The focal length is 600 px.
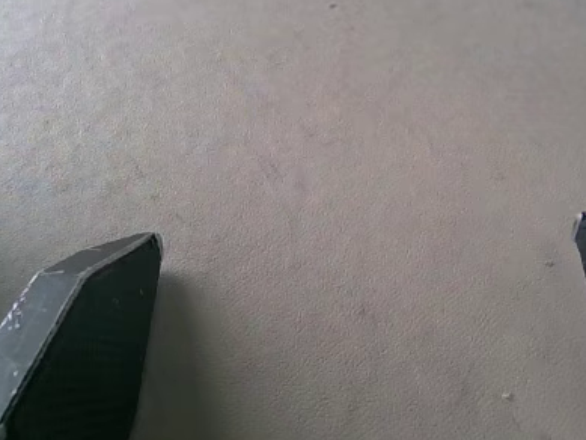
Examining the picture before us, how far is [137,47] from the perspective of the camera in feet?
0.459

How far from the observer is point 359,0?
15.5cm

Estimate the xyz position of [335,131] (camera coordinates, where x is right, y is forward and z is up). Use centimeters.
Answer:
(0.9, 12.7, 1.9)

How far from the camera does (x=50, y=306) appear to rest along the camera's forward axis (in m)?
0.069

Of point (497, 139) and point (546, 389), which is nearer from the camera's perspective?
point (546, 389)

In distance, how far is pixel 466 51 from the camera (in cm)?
14.5

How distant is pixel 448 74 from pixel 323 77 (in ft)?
0.099

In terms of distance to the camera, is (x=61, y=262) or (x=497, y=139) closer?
(x=61, y=262)

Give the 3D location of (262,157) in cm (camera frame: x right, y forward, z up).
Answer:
(-0.6, 12.2, 1.3)

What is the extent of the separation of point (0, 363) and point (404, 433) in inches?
2.29

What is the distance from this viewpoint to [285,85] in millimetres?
135

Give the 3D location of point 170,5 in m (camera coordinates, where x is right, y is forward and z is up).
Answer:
(-0.030, 0.149, 0.054)

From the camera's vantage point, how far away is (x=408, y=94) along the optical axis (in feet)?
0.443

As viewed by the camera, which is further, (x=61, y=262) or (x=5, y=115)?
(x=5, y=115)

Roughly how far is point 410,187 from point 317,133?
0.077 feet

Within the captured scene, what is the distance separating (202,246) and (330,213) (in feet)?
0.082

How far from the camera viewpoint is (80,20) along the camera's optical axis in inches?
5.68

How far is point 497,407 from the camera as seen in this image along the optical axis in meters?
0.093

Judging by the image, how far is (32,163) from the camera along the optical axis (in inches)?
4.72

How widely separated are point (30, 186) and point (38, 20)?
0.164 ft

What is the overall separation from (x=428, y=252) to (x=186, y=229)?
0.149 feet
